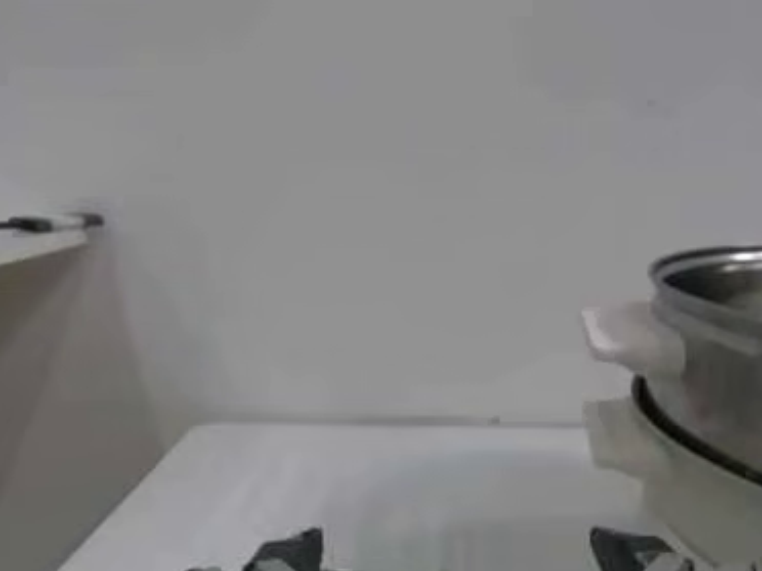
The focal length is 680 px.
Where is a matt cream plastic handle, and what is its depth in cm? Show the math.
Location: (633, 340)
Opposite edges: (590, 347), (679, 336)
Apparent span = √((679 - 590)² + (347 - 336)²) = 90 px
True span ≈ 4.3 cm
Depth = focal length × true span / apparent span = 680 × 4.3 / 90 = 32.5 cm
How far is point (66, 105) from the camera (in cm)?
64.5
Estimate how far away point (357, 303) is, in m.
0.693
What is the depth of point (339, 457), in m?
0.652
